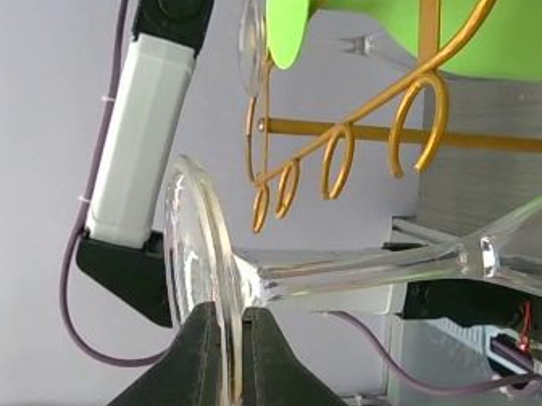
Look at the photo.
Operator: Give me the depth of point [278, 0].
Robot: About 37.7 centimeters
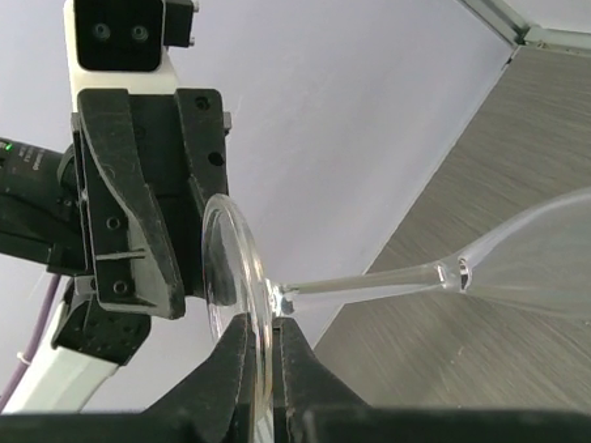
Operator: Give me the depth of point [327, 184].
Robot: About 82.0 centimeters
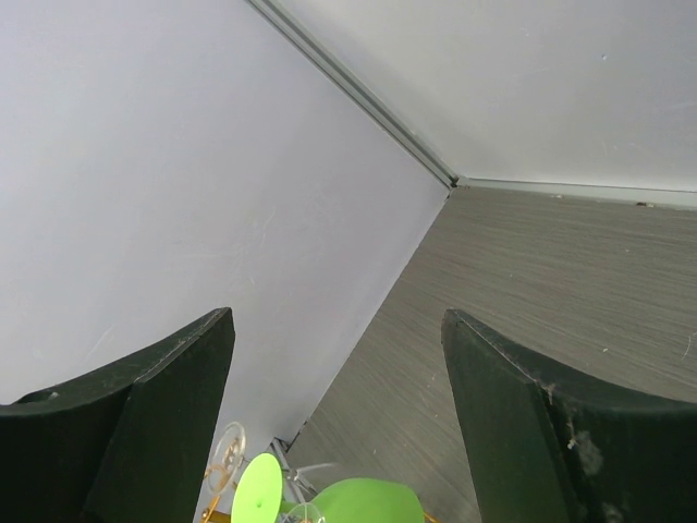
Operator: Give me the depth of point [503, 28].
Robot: About 50.8 centimeters
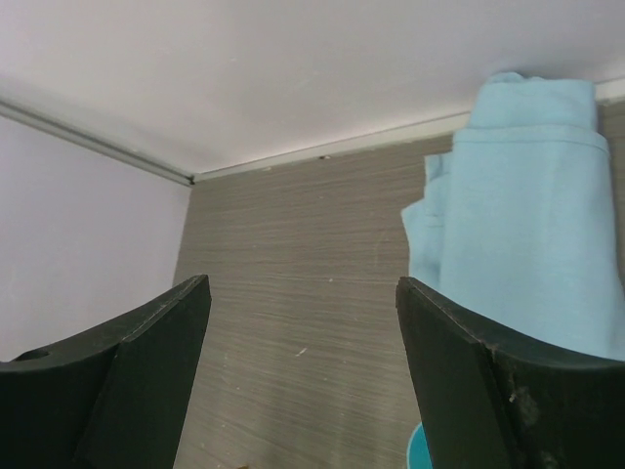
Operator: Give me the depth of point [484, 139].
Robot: About 42.4 centimeters
